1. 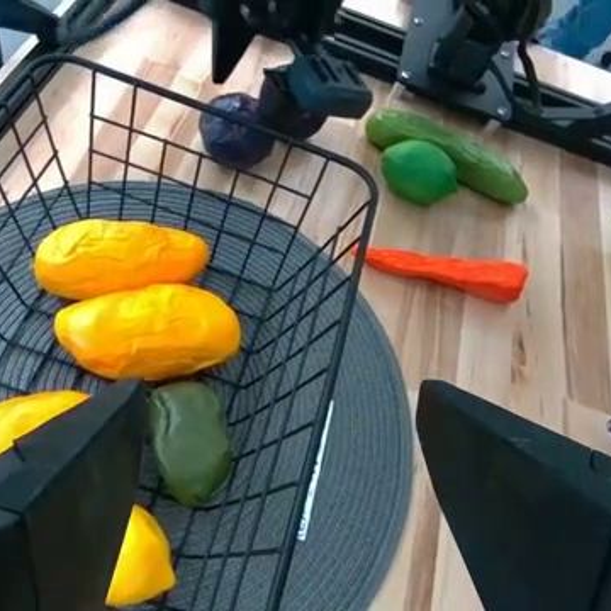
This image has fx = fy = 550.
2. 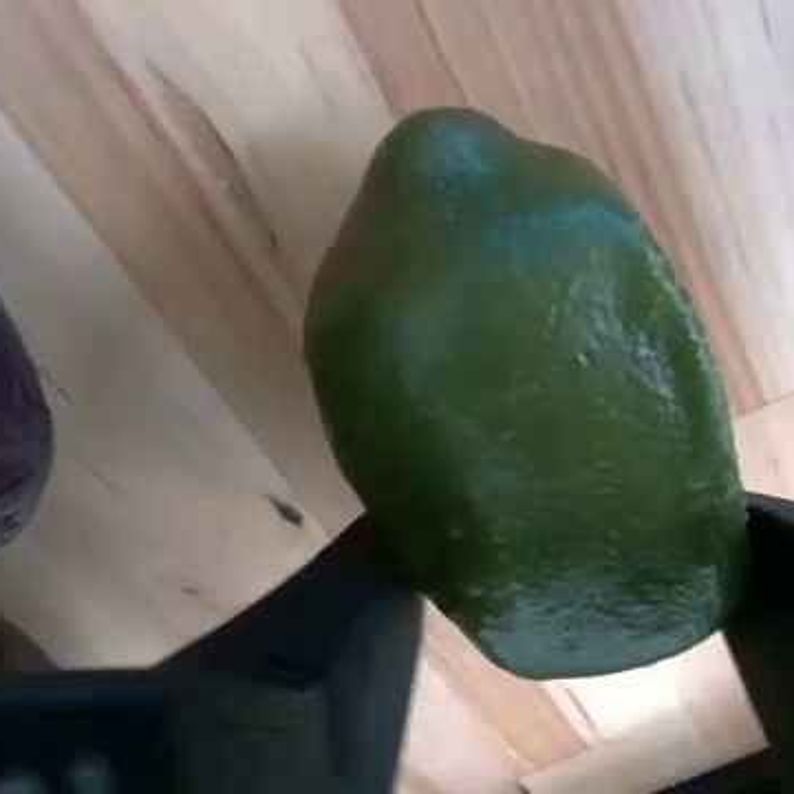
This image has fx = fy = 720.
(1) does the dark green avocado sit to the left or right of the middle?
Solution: Right
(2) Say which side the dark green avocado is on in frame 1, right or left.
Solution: Left
